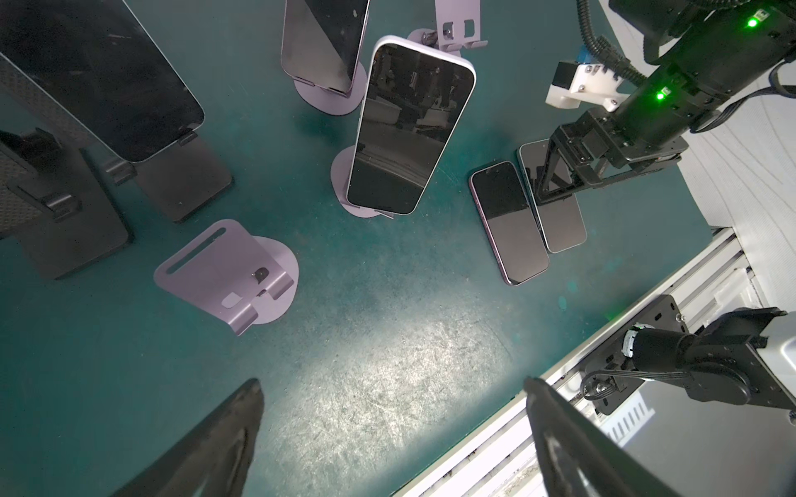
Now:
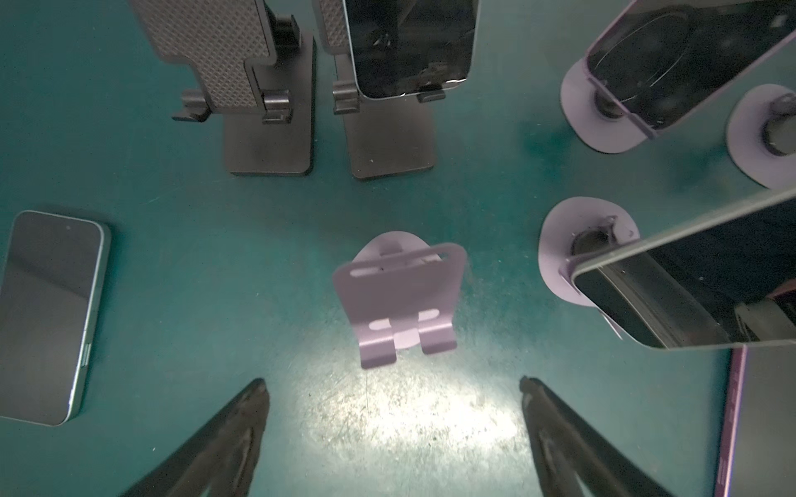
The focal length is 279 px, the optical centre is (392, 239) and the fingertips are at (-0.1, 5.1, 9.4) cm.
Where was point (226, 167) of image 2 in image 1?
[48, 277]
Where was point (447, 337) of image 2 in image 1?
[287, 280]
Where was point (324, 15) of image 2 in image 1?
[51, 119]
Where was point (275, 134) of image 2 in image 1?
[77, 226]
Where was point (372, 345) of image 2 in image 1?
[238, 318]
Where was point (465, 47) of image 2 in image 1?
[182, 93]
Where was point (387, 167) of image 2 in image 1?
[196, 200]
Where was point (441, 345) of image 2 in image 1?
[285, 286]
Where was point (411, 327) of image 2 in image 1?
[257, 290]
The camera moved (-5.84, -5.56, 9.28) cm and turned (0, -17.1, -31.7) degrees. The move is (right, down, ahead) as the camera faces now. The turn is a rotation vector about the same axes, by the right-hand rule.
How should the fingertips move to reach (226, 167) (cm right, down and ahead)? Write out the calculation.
Match in image 1: (48, 277)
Lens distortion: small, but non-square pixels can throw off triangulation
Depth ≈ 22.3 cm
Right of the camera ≈ -13.3 cm
Down from the camera ≈ -5.3 cm
Offset = (right, down, depth) - fingertips = (-13.3, -5.3, 22.3) - (-0.1, 5.1, 9.4) = (-13.2, -10.4, 12.9) cm
Between the fingers? no
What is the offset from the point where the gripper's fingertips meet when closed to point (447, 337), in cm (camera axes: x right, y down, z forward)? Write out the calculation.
Match in image 1: (287, 280)
Lens distortion: small
Corrected for the turn = (287, 280) rotated by (0, 17.1, 31.7) degrees = (366, 242)
Parallax in y = 242 - 337 = -95 px
Pixels from centre = 242 - 239 = 3 px
Depth = (focal length · move down - pixels from centre · move ahead) / parallax = (279 · (-5.56) - 3 · 9.28) / (-95) = (-1551.24 - 27.84) / (-95) = -1579.08 / (-95) = 16.6 cm
Right of the camera ≈ 3.2 cm
Down from the camera ≈ 5.5 cm
Offset = (right, down, depth) - fingertips = (3.2, 5.5, 16.6) - (-0.1, 5.1, 9.4) = (3.3, 0.4, 7.2) cm
Between the fingers? no
